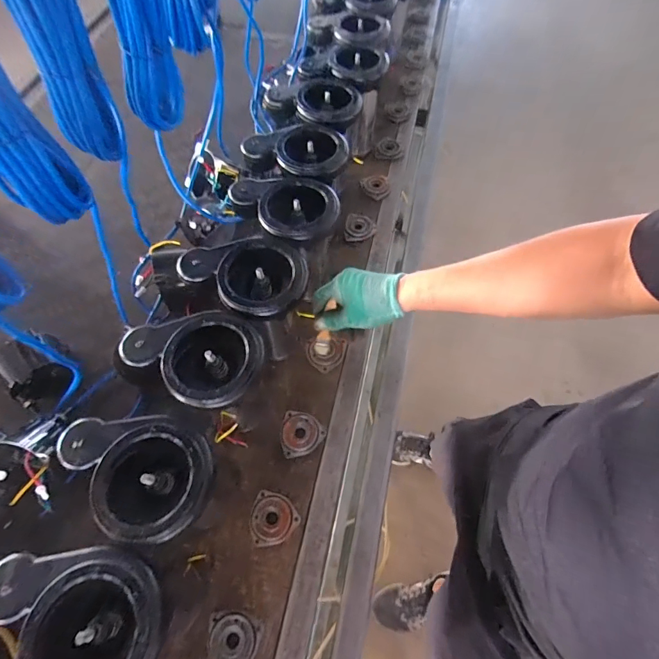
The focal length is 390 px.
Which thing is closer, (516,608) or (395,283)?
(516,608)

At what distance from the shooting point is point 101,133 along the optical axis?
15.71 inches

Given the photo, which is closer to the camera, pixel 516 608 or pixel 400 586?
pixel 516 608

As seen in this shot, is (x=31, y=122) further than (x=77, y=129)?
No

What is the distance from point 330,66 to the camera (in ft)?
2.382

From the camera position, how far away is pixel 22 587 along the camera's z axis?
1.133 ft

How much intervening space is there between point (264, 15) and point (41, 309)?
1.402 metres

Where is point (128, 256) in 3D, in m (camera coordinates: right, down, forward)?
(-0.391, -0.142, 0.751)

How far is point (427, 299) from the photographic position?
46.1 centimetres

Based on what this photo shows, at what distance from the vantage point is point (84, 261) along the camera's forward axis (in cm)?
77.9

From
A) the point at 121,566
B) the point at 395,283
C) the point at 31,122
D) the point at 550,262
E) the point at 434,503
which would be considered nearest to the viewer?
the point at 31,122

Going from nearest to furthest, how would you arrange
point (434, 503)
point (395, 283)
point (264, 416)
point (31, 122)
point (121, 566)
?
1. point (31, 122)
2. point (121, 566)
3. point (395, 283)
4. point (264, 416)
5. point (434, 503)

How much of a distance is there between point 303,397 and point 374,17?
2.564ft

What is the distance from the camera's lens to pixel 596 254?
1.221ft

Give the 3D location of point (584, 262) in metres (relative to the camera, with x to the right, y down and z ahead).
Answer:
(0.250, -0.065, 0.377)

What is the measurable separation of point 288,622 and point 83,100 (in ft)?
2.119

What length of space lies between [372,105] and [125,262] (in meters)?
0.589

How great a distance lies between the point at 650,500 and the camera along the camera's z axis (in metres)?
0.222

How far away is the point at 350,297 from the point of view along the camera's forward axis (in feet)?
1.646

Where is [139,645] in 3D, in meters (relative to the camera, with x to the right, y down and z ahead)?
(-0.159, 0.265, 0.323)

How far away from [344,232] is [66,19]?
1.655 ft

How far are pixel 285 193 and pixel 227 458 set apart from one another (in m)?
0.403

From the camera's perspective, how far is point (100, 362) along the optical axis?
0.661 metres
